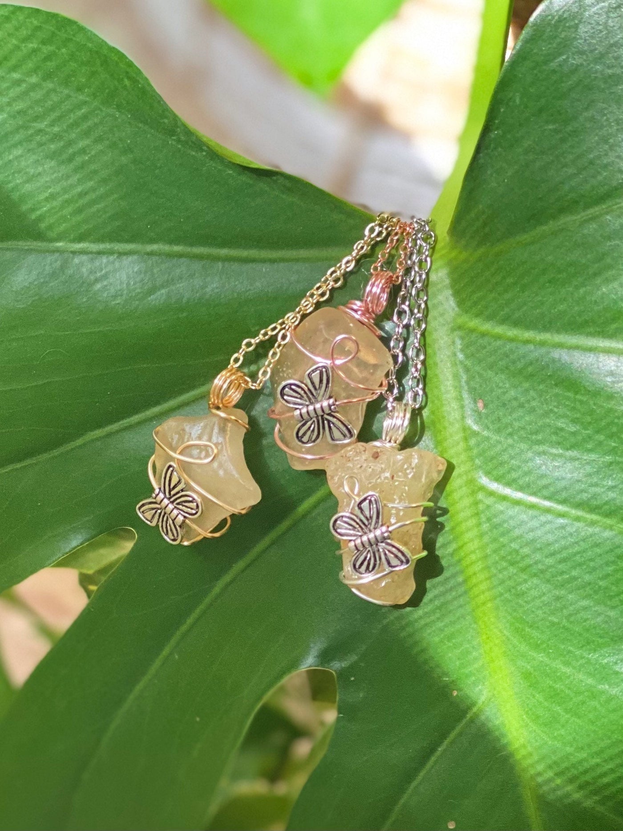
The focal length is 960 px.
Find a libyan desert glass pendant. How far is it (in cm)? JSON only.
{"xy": [381, 517], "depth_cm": 16.4}
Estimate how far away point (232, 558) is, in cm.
17.3
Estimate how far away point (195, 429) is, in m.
0.169
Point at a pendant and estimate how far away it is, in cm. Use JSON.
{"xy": [326, 385], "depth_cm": 16.7}
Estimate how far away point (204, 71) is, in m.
0.193
